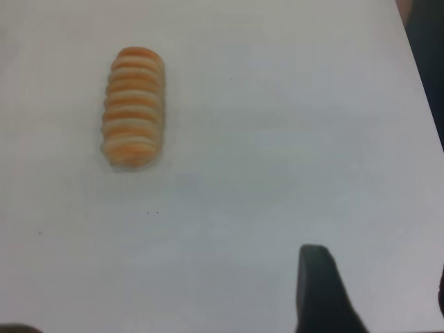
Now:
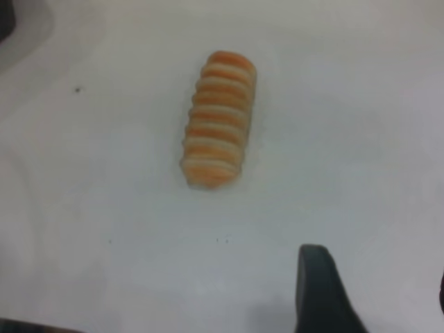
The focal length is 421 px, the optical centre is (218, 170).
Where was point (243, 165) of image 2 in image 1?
[163, 146]
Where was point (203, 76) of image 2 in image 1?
[114, 69]
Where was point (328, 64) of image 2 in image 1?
[227, 54]
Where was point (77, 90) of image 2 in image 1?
out of view
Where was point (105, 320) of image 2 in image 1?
[43, 307]
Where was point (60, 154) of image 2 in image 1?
out of view
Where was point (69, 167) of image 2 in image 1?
out of view
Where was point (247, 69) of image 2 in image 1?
[154, 58]
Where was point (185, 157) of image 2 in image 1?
[105, 141]
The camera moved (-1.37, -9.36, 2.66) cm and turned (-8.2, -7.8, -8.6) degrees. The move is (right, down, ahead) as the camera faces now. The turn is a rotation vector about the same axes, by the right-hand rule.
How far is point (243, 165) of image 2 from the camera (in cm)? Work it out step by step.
In image 1: (163, 146)
Lens distortion: small
With the camera's turn undone = (163, 146) rotated by (8.2, 7.8, 8.6) degrees = (229, 81)
Shift in y = 81 - 165 = -84 px
Pixels from centre = 81 - 170 = -89 px
Depth = (focal length * move down - pixels from centre * move ahead) / shift = (421 * (-9.36) - (-89) * 2.66) / (-84) = (-3940.56 - (-236.74)) / (-84) = -3703.82 / (-84) = 44.1 cm
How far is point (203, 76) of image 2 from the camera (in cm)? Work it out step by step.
In image 1: (114, 69)
Lens distortion: small
With the camera's turn undone = (114, 69) rotated by (8.2, 7.8, 8.6) degrees = (191, -5)
Shift in y = -5 - 76 = -81 px
Pixels from centre = -5 - 170 = -175 px
Depth = (focal length * move down - pixels from centre * move ahead) / shift = (421 * (-9.36) - (-175) * 2.66) / (-81) = (-3940.56 - (-465.5)) / (-81) = -3475.06 / (-81) = 42.9 cm
